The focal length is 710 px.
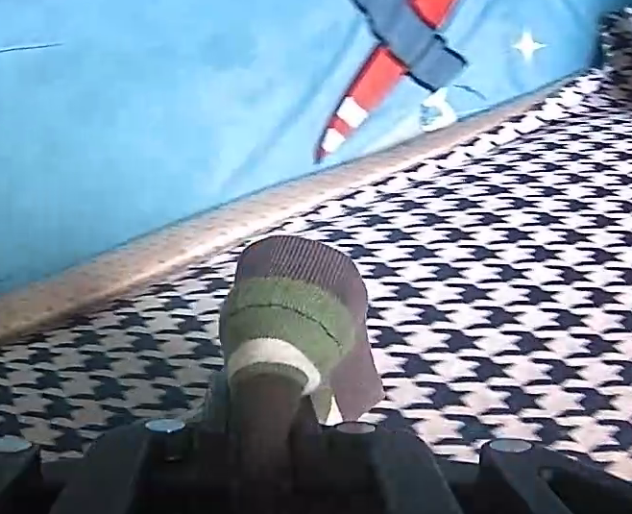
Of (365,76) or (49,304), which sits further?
(365,76)

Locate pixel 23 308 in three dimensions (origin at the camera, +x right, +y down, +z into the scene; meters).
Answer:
(-0.156, 0.029, 0.362)

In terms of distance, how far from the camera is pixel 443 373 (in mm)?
304

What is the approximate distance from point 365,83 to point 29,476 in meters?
0.407

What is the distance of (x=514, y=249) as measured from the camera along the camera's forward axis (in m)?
0.368

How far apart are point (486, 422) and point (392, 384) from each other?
0.045 meters

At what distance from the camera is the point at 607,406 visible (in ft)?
0.900

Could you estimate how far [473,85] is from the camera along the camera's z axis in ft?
1.616

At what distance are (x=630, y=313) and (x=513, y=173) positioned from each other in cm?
14.4

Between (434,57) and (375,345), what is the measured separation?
0.788 ft

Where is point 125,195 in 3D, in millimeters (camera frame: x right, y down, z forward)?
(-108, -35, 398)

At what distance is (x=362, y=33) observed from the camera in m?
0.451

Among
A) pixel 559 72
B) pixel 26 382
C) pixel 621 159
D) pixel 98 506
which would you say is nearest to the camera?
pixel 98 506

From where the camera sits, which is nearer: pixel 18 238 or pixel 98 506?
pixel 98 506

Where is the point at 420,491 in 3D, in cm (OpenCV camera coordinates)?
(1.2, 2.7, 8.0)

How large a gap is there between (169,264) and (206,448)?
0.980ft

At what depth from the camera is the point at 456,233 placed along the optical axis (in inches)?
15.27

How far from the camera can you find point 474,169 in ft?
1.461

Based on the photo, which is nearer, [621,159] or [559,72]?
[621,159]

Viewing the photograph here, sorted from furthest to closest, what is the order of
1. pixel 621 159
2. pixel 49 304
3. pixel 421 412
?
1. pixel 621 159
2. pixel 49 304
3. pixel 421 412

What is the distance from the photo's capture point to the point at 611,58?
0.540 meters

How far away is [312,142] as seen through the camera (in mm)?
445
